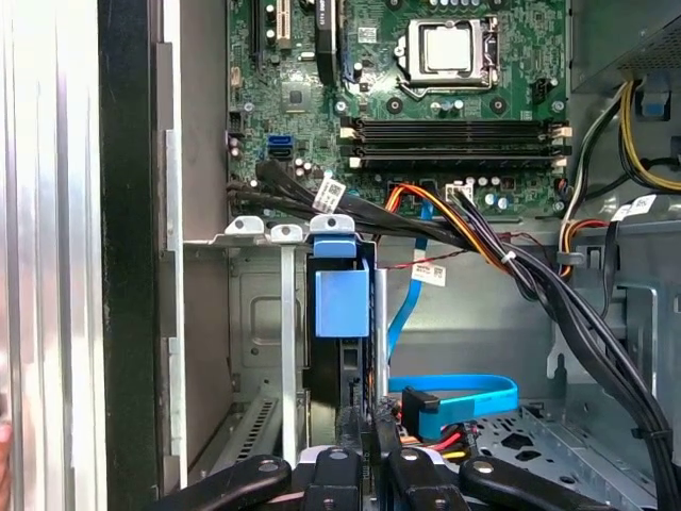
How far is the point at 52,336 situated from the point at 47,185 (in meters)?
0.118

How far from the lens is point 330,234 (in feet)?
0.547

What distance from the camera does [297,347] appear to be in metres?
0.171

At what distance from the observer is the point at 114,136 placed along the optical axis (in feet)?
0.484

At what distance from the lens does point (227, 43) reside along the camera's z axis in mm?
305

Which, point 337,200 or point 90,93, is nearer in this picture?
point 337,200

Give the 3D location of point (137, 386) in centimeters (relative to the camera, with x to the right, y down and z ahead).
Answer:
(-7.2, 4.5, 15.0)

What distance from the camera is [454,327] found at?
0.325 m

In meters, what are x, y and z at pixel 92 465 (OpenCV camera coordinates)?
(-0.195, 0.162, 0.330)

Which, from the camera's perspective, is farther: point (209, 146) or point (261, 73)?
point (261, 73)

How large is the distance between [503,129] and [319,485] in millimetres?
275

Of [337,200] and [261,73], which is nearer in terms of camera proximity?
[337,200]

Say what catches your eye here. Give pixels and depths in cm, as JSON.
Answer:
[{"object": "blue-framed metal disk", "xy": [344, 303], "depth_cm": 16.6}, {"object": "green board", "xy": [427, 95], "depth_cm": 30.3}]

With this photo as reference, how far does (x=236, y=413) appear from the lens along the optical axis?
0.952 ft

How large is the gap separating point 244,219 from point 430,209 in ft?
0.469

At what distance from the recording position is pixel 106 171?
0.148m

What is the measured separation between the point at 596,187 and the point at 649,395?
0.173 meters

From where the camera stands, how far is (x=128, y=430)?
15.0 centimetres
